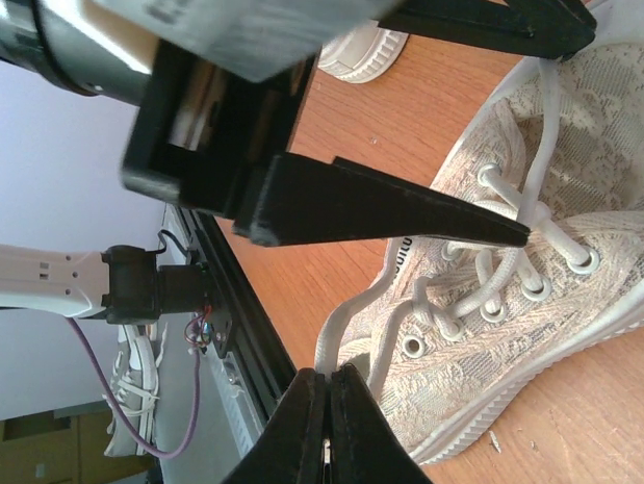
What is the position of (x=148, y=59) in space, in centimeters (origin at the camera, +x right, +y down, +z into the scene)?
(-3.8, -4.0, 8.8)

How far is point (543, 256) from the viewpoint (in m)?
0.129

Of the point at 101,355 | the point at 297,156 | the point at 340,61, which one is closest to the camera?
the point at 297,156

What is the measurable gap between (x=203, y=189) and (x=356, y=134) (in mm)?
218

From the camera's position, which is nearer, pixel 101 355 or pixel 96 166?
pixel 96 166

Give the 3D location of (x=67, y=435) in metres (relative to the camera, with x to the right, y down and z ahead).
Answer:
(-1.964, 1.491, 3.109)

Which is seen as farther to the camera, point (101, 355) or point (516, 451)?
point (101, 355)

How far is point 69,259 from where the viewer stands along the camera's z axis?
1.349 ft

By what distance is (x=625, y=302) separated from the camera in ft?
0.378

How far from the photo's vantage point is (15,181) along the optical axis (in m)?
0.646

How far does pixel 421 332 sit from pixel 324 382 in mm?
77

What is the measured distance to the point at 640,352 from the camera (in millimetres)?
150

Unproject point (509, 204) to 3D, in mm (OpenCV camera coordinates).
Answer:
(65, -13, 140)

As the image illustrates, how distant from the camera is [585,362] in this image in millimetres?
166

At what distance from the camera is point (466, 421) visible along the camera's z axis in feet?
0.550

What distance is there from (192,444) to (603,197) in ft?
2.067

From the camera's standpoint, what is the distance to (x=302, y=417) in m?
0.067

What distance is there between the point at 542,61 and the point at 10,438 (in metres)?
3.963

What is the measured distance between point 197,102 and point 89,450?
3.801 metres

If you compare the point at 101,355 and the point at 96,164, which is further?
the point at 101,355

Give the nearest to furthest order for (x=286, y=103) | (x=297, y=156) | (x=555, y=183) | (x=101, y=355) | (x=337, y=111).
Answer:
(x=297, y=156)
(x=286, y=103)
(x=555, y=183)
(x=337, y=111)
(x=101, y=355)

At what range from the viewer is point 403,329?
0.155 meters

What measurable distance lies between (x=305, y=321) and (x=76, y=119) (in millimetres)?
539
